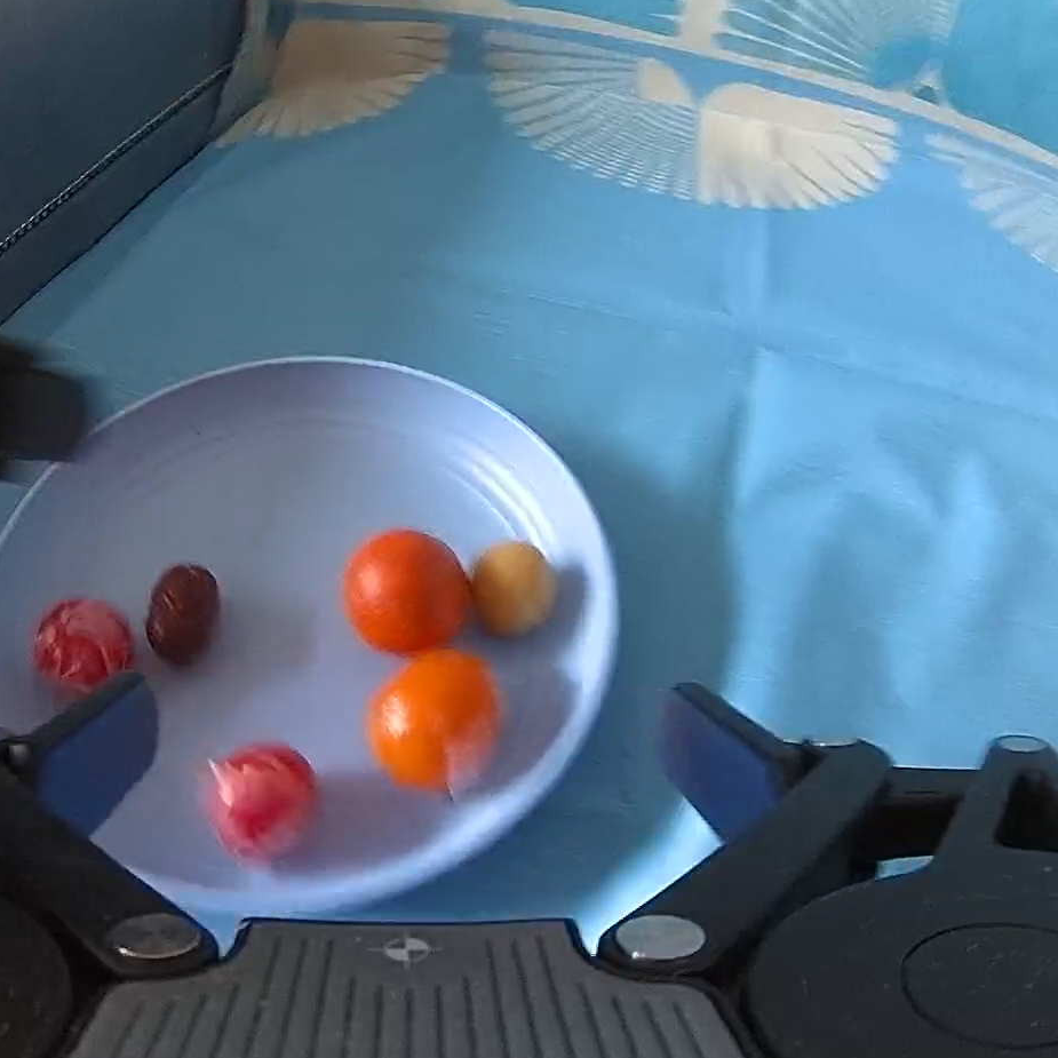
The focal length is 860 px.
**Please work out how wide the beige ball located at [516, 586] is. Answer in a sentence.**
The physical width of the beige ball located at [516, 586] comes out to 25 mm.

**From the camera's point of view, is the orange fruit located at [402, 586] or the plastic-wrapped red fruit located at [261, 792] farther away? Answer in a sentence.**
Between the plastic-wrapped red fruit located at [261, 792] and the orange fruit located at [402, 586], the greater distance from the camera belongs to the orange fruit.

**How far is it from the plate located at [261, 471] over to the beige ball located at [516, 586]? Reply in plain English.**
Straight-line distance, the plate located at [261, 471] to the beige ball located at [516, 586]: 101 mm.

